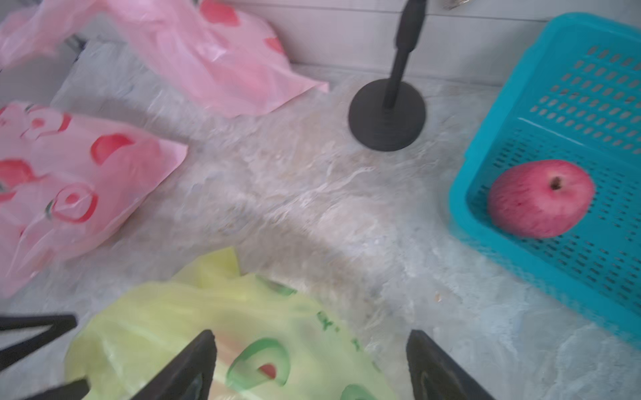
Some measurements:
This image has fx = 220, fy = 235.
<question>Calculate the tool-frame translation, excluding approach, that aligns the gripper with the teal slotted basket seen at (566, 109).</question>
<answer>The gripper should go 32.0 cm right and 6.7 cm up.</answer>
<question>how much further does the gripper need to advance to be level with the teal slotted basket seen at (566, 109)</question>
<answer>24.8 cm or so.</answer>
